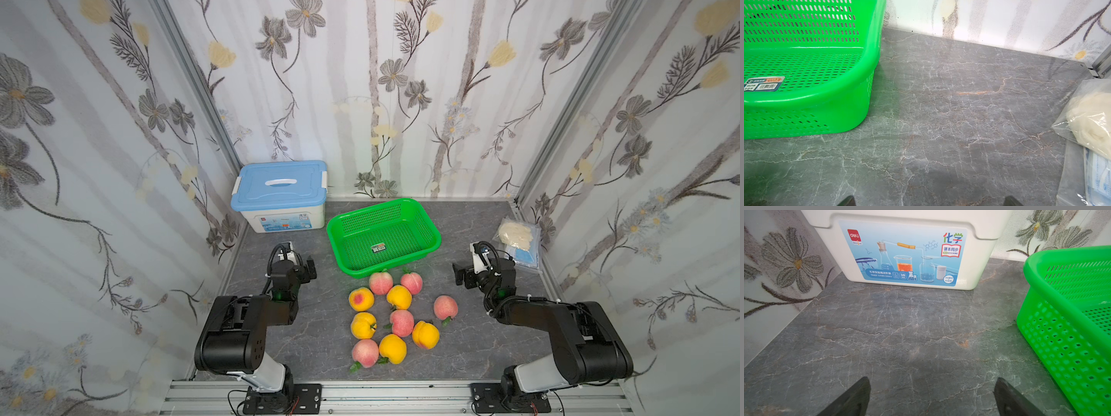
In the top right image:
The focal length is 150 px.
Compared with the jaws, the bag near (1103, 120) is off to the right.
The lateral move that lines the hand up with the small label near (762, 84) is 11.0 inches to the left.
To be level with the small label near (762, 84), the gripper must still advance 7.2 inches.
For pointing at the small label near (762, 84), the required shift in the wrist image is up.
